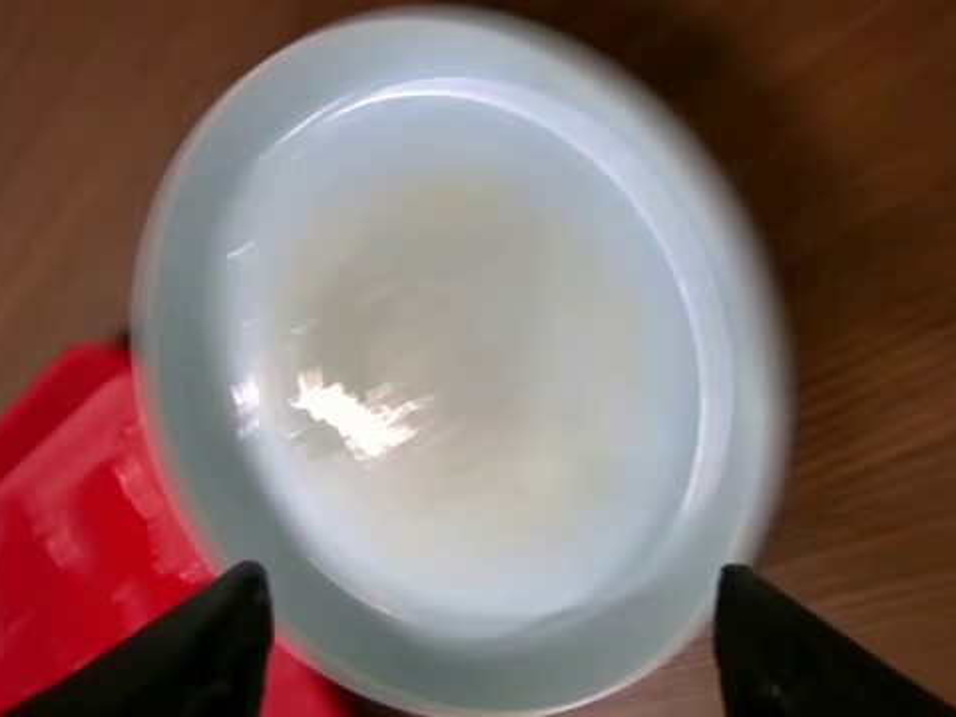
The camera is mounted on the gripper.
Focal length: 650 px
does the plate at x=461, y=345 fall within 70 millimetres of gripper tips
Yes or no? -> no
